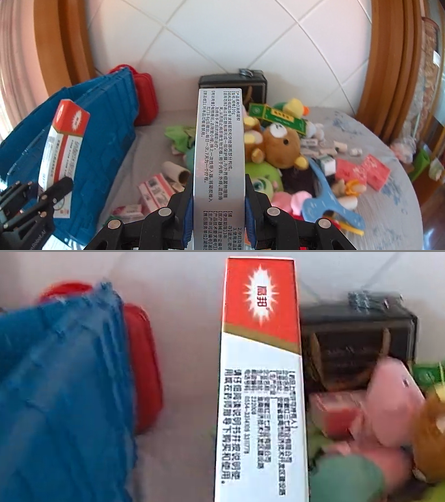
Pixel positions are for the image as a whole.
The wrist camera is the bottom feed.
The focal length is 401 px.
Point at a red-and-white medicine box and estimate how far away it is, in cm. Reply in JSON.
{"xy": [263, 483], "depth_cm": 10.1}
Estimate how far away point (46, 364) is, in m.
0.29
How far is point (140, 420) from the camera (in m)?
0.70
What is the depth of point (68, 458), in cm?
28.9
